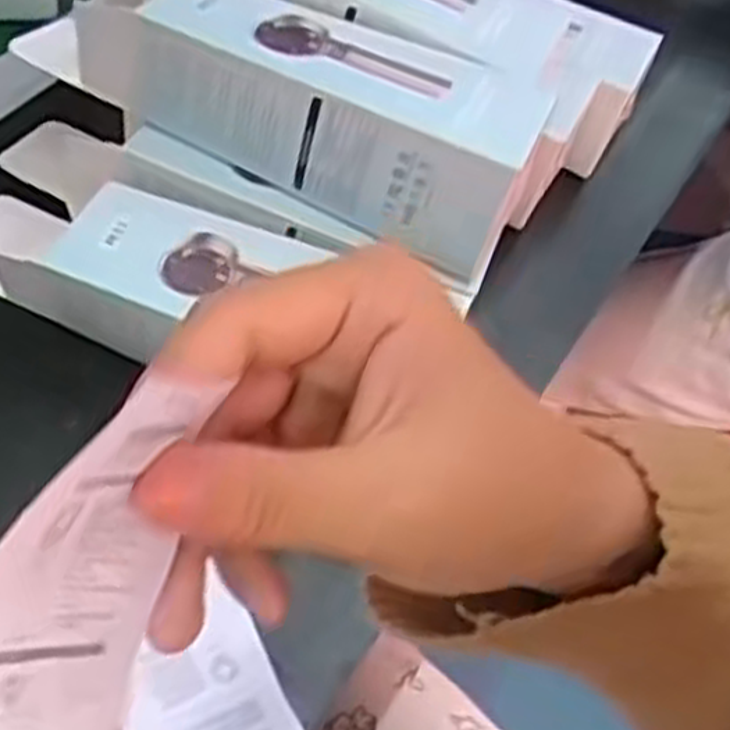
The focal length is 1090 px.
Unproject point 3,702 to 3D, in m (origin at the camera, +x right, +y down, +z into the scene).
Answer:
(-0.064, 0.060, 0.184)

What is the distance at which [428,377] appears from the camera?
8.80 inches

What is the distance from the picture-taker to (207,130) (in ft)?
1.499

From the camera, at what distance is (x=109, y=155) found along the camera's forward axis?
465mm

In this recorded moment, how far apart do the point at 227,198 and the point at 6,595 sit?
300mm

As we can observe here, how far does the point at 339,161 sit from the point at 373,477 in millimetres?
248

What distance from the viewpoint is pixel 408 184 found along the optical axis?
43.2cm

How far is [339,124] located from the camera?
0.425 metres

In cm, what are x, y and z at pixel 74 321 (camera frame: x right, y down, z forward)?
(-12.7, -1.9, 46.4)

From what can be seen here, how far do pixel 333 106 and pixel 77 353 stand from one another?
0.155 meters

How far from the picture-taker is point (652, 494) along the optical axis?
27.1cm

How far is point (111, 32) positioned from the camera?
0.437 metres

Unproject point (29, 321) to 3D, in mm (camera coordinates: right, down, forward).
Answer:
(-148, -19, 467)

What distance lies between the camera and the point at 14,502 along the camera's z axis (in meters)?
0.417

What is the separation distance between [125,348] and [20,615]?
0.949 ft

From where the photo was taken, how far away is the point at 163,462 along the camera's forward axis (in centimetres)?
20.5
